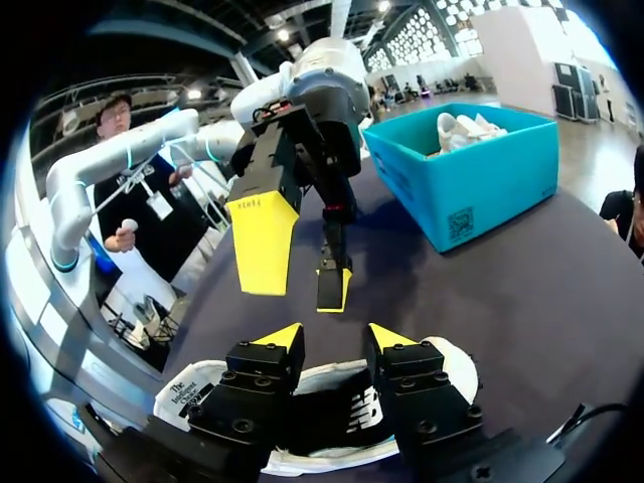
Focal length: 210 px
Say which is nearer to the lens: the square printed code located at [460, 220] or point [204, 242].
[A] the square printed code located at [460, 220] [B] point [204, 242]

[A]

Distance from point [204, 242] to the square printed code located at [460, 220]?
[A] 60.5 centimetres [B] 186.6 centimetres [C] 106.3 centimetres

[C]

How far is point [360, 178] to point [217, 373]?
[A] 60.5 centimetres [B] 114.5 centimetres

[A]

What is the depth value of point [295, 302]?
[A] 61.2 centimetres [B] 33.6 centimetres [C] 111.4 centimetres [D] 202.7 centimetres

[B]

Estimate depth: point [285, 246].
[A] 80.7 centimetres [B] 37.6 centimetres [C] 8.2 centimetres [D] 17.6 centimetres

[C]

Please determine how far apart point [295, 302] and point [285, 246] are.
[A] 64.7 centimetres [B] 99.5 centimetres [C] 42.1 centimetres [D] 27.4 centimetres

[D]

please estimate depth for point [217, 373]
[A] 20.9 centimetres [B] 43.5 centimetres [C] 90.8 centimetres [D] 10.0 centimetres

[D]

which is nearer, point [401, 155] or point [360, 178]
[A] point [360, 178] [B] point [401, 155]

[B]

